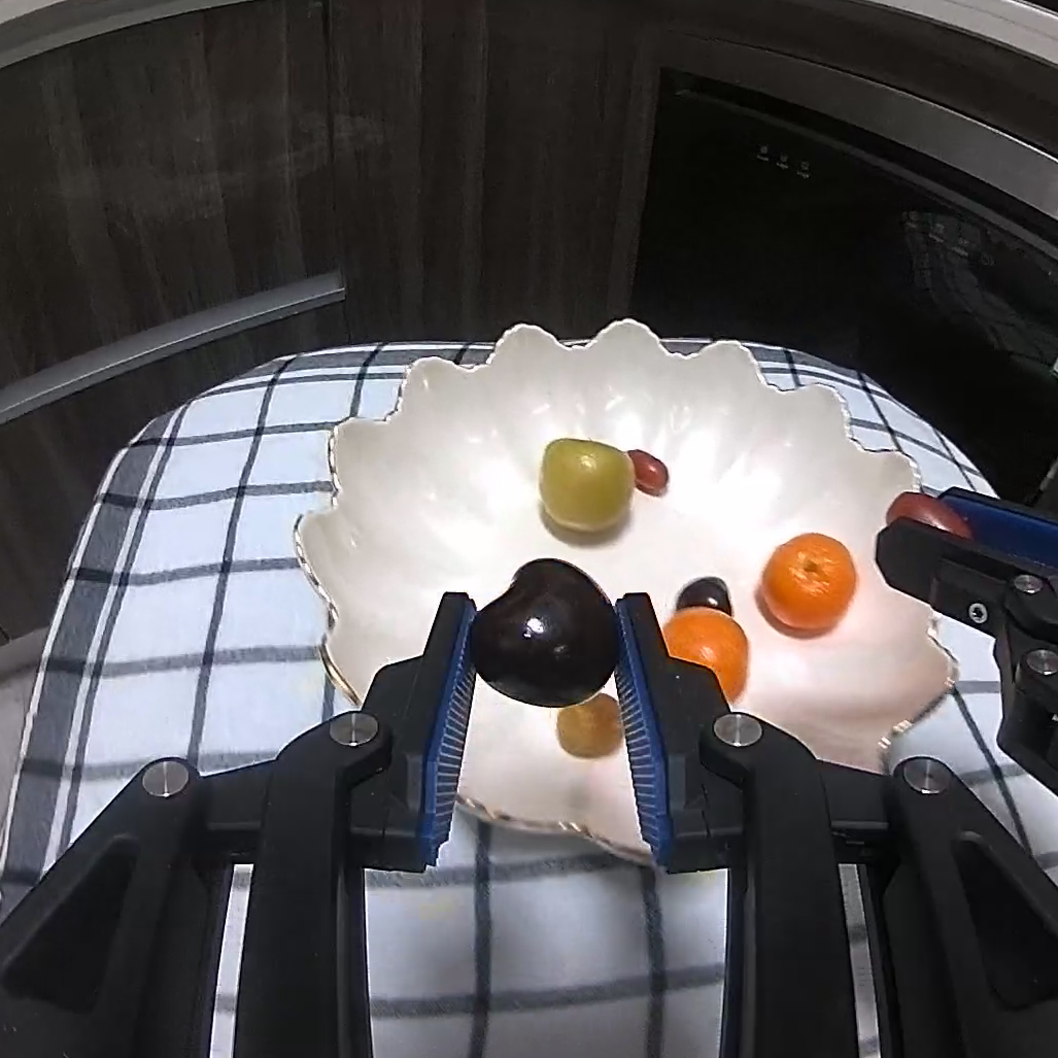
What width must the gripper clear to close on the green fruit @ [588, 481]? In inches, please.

1.8 inches

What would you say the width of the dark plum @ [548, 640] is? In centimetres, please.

2.7 centimetres

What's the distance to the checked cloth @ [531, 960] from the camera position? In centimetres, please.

17.1 centimetres

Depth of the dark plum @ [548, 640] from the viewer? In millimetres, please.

106 millimetres

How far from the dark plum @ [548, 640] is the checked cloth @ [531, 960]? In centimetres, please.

16.2 centimetres

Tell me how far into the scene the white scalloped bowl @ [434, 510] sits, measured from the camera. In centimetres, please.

30.8 centimetres

